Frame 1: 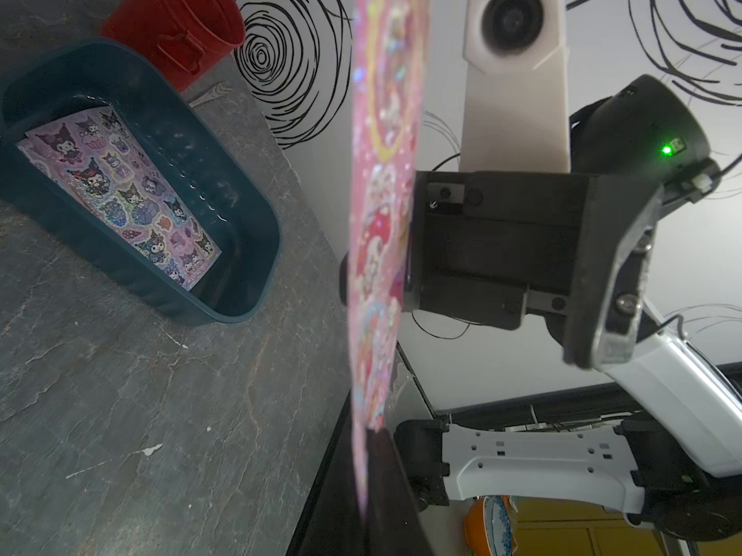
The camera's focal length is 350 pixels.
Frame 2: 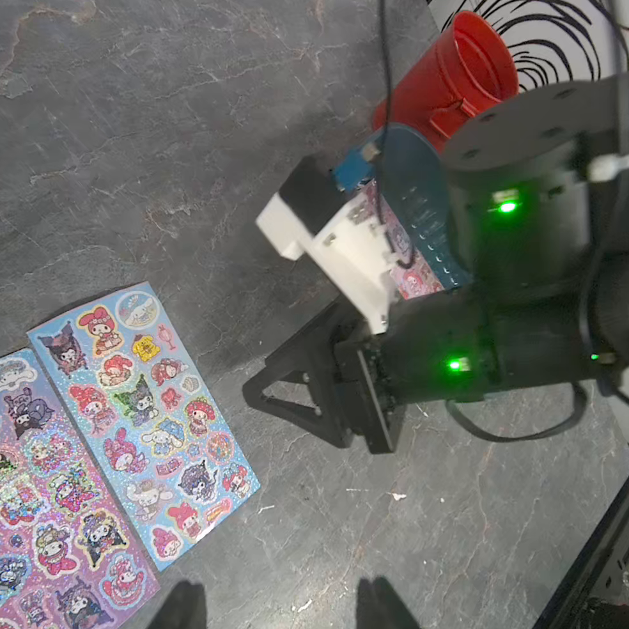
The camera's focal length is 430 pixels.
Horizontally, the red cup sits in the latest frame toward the right.
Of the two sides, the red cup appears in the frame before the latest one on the left.
